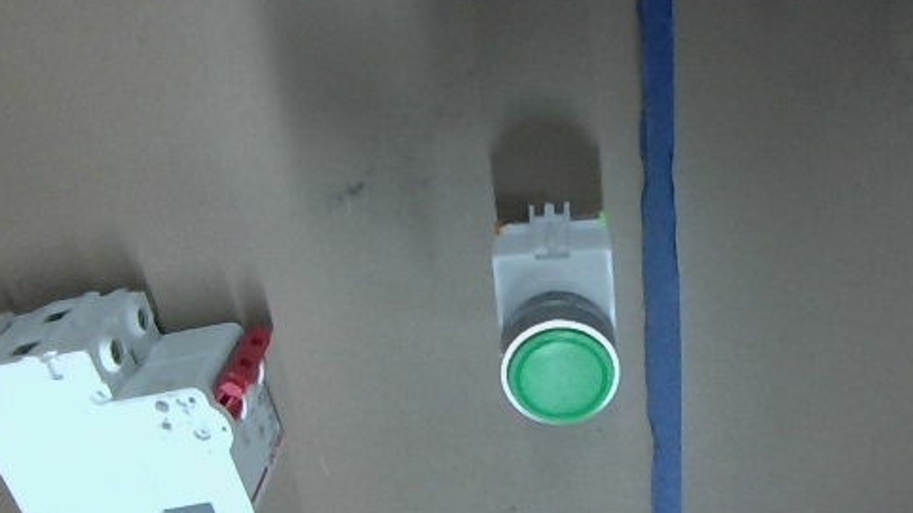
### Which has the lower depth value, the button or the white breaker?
the button

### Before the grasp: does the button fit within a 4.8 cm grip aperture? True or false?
true

